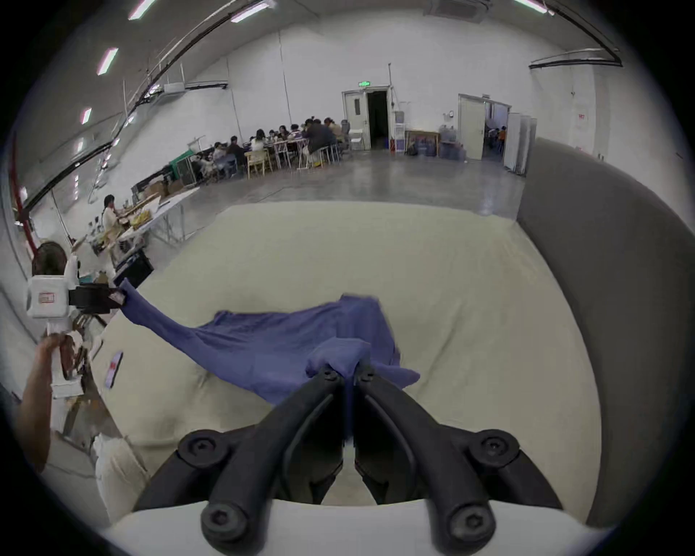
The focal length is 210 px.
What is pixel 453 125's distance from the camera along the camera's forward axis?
15.064 ft

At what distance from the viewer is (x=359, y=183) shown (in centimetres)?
306.9

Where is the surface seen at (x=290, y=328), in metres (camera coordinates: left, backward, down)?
(0.137, -0.479, 0.122)

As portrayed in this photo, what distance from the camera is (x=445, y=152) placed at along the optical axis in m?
4.686

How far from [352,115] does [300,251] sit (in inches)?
268.87

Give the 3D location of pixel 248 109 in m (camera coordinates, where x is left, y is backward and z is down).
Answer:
(3.785, -5.494, -6.435)

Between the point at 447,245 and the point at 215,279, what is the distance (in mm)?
918

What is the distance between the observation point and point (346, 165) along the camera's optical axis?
4.267m

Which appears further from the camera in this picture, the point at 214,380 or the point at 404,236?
the point at 404,236

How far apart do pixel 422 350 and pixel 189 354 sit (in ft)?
1.822

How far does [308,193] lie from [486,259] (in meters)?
2.769

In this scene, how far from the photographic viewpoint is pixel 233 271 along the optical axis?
737 mm

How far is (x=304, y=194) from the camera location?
2.873 meters

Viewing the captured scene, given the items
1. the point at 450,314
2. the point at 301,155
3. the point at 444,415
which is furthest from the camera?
the point at 301,155

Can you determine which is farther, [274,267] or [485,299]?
[274,267]

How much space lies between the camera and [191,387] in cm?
38.8

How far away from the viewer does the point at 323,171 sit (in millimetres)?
3984

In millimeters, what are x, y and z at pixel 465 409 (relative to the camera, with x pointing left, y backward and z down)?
(-240, -319, 267)

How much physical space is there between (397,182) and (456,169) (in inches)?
86.27

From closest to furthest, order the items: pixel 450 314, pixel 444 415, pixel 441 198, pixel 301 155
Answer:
pixel 444 415
pixel 450 314
pixel 441 198
pixel 301 155

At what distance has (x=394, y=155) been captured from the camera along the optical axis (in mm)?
5121

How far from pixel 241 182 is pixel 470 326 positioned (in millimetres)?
5583

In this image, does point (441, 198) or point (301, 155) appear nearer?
point (441, 198)
